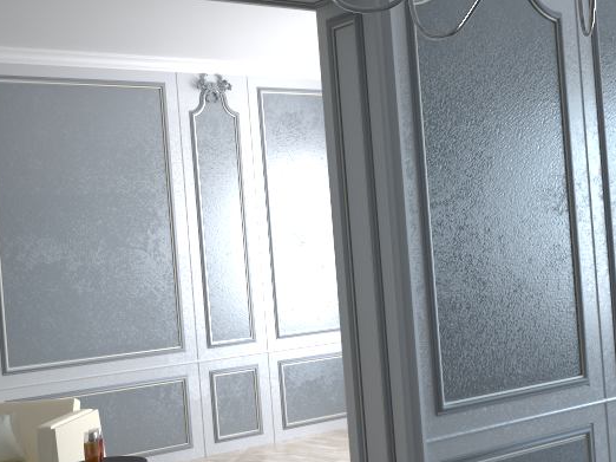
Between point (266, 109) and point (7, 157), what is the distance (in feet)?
6.62

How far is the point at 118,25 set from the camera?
20.1 feet

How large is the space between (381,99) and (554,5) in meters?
0.99

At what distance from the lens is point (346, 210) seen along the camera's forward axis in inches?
145

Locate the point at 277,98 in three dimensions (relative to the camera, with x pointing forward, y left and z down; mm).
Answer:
(7772, 223, -976)

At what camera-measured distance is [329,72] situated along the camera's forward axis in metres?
3.72

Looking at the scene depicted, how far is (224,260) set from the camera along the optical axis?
7392mm

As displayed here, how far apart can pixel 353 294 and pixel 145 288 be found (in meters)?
3.56

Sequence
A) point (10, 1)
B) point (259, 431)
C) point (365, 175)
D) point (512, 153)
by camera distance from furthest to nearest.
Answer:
point (259, 431) > point (10, 1) > point (512, 153) > point (365, 175)

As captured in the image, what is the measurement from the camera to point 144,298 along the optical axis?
699 cm

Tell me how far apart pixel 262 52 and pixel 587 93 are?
11.3ft

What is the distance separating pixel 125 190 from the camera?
6960 mm

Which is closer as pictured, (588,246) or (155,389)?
(588,246)

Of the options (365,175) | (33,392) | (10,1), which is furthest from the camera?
(33,392)

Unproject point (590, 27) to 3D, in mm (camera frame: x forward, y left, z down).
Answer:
(1851, -496, -356)

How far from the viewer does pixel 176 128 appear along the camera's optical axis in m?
7.23

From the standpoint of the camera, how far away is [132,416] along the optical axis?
22.6 ft

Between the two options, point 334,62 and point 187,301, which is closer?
point 334,62

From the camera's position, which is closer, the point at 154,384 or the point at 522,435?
the point at 522,435

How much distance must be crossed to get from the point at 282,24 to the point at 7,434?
2895mm

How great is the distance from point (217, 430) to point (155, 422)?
49 cm

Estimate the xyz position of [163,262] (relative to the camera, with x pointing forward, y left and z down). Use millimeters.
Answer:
(7097, 981, 217)

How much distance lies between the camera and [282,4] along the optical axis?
3.58 meters
